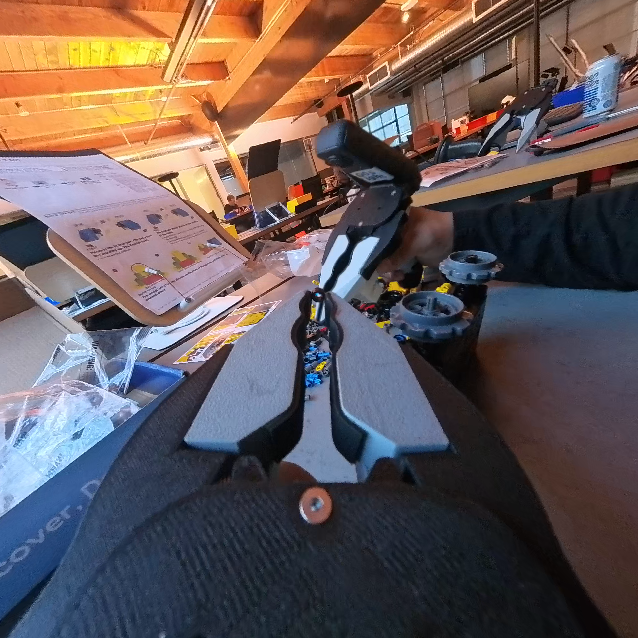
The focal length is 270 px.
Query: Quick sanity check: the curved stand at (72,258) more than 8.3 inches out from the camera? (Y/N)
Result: Y.
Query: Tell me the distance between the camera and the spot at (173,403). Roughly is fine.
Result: 3 inches.
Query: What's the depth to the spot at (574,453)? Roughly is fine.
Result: 6 inches.
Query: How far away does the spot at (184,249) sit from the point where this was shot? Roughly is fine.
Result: 22 inches.
